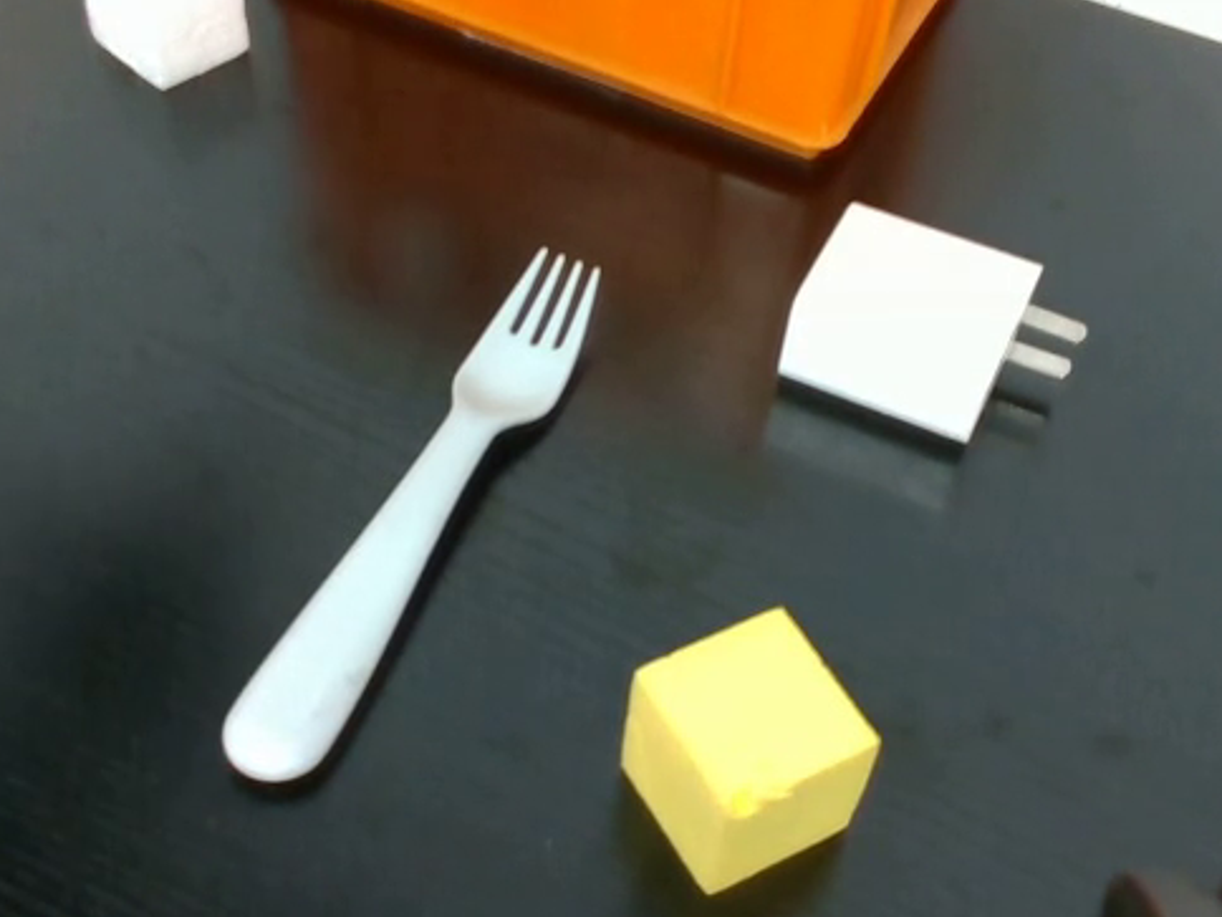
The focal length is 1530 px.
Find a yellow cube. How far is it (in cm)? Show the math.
Location: (746, 749)
Endpoints: (695, 643), (800, 853)
Apparent span = √((800 − 695)² + (853 − 643)²) = 235 px
Physical span ≈ 4.8 cm
Distance = focal length × physical span ÷ apparent span = 1530 × 4.8 ÷ 235 = 31.3 cm
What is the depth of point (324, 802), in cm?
31.3
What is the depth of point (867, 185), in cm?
44.6
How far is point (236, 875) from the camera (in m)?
0.302
